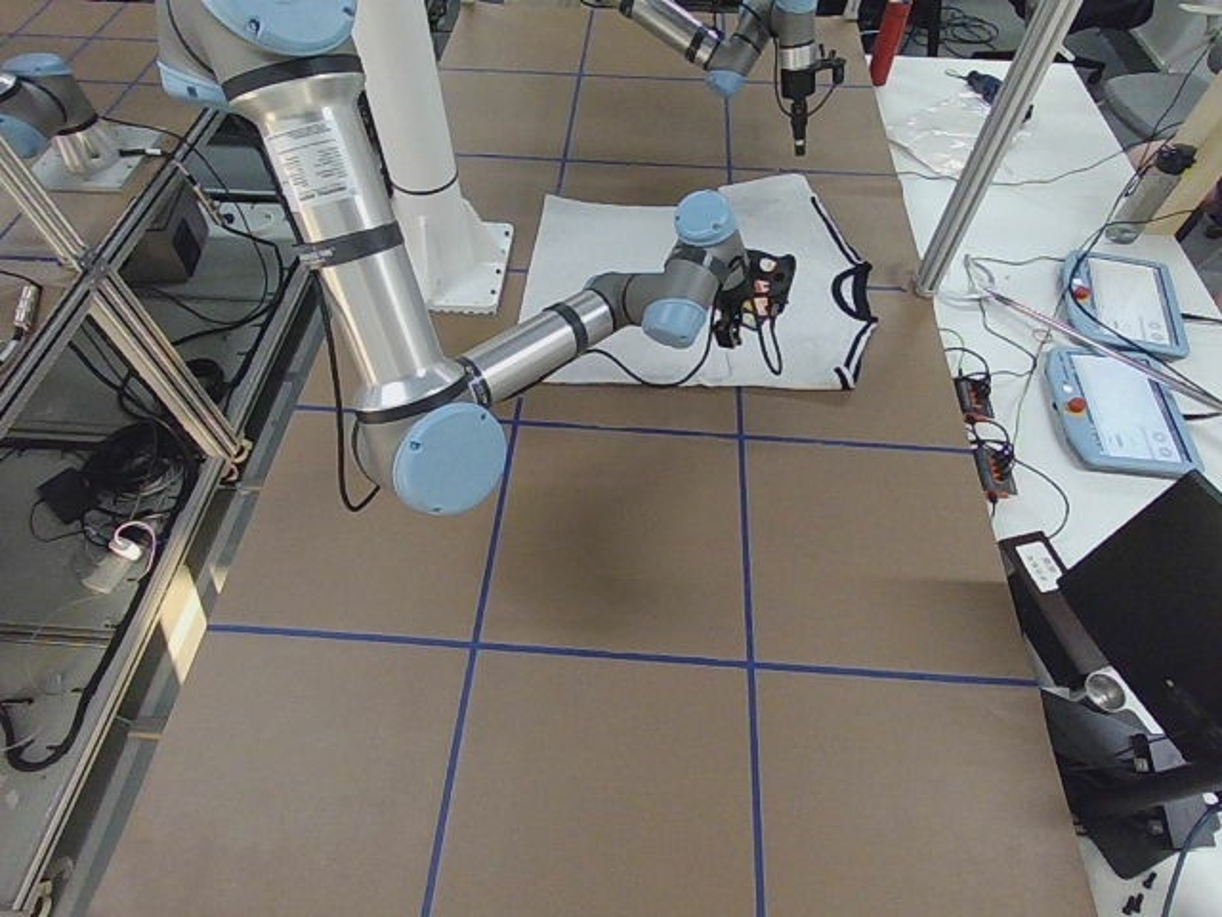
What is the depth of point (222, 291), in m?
2.478
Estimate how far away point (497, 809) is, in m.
0.902
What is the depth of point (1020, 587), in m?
1.108
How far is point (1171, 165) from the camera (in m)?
1.569
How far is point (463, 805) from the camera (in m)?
0.905
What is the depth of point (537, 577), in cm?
108.6
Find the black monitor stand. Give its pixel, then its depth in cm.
(1133, 793), 90.7 cm
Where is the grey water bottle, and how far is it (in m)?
(1156, 172), 1.619 m
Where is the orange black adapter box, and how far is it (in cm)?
(972, 392), 138.4 cm
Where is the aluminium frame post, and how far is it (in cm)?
(1037, 39), 102.8 cm
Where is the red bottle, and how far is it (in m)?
(890, 31), 1.998 m
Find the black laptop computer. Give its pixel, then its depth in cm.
(1144, 602), 88.2 cm
